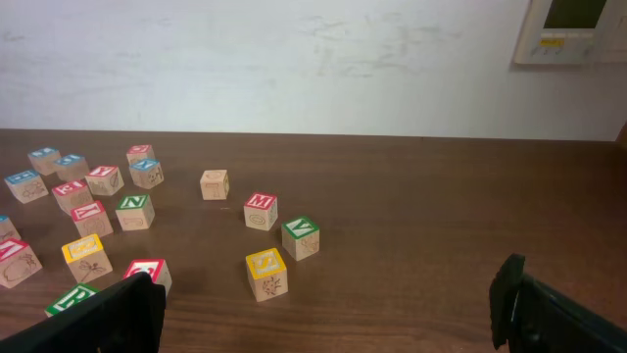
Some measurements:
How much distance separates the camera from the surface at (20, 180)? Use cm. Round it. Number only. 41
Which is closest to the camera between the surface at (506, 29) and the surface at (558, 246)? surface at (558, 246)
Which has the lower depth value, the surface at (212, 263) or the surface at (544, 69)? surface at (212, 263)
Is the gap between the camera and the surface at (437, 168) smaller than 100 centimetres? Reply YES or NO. YES
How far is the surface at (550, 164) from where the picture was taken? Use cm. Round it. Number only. 53
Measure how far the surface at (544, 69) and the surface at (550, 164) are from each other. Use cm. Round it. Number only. 17
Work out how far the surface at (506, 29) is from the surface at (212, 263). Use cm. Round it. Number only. 58
